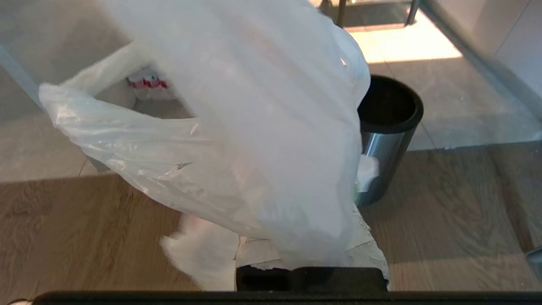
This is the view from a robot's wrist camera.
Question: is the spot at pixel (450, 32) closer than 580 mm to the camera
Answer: no

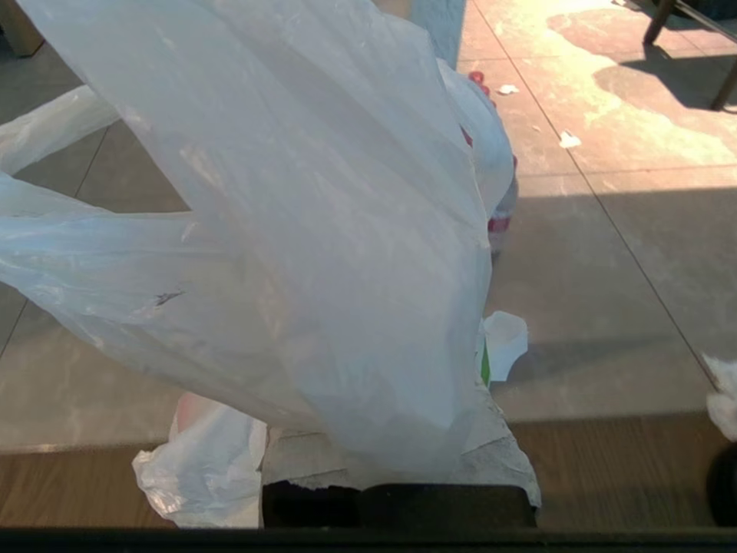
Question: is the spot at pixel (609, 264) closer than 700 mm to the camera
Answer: no

